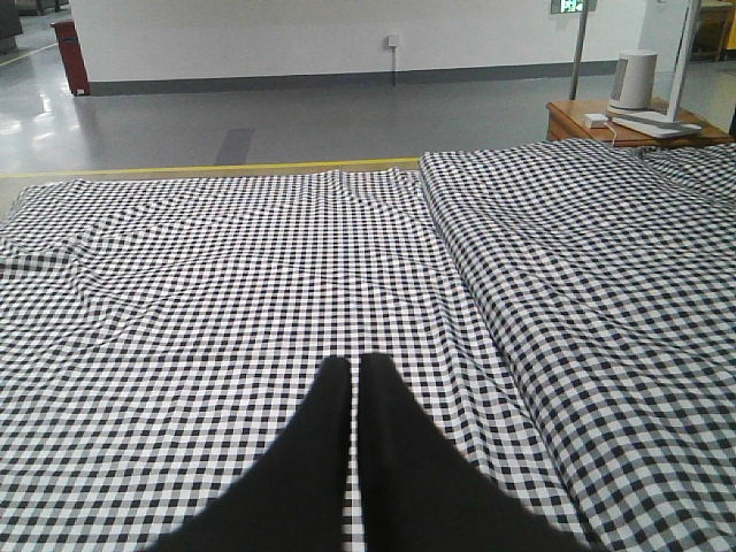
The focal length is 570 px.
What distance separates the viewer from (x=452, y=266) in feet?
3.461

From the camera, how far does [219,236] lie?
1.205m

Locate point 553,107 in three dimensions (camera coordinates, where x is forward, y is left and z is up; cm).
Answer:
(204.7, -70.6, 51.7)

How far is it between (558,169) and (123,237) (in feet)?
3.103

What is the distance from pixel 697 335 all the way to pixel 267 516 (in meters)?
0.794

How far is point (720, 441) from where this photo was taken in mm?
568

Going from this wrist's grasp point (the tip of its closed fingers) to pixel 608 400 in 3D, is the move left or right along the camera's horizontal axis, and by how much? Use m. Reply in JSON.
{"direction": "right", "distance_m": 0.276}

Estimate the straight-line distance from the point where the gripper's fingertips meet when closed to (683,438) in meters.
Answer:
0.582

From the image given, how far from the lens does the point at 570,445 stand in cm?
61.8

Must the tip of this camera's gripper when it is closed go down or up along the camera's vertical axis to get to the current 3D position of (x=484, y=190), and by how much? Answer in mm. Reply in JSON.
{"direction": "up", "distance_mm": 162}

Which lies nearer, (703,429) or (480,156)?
(703,429)

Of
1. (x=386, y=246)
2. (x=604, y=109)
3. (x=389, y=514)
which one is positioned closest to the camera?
(x=389, y=514)

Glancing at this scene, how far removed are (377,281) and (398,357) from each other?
0.215 metres

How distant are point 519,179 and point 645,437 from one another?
0.747m

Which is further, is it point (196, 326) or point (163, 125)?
point (163, 125)

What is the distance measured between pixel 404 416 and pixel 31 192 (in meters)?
1.633

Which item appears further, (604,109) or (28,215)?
(604,109)

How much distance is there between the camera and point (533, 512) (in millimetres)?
601

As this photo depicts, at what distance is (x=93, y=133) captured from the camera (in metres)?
3.784

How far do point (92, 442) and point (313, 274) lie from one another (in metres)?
0.464

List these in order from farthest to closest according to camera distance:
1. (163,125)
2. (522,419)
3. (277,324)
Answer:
(163,125)
(277,324)
(522,419)

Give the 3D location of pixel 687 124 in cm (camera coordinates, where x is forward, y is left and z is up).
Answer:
(172.9, -99.5, 38.3)

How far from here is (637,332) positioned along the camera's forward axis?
0.739 metres

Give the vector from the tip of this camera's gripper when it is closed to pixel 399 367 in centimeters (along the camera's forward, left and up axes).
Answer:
(69.0, -6.2, -13.4)

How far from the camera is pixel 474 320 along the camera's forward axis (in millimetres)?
898

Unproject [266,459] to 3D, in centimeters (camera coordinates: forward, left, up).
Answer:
(7.7, 1.2, -2.8)

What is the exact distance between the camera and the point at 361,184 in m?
1.435
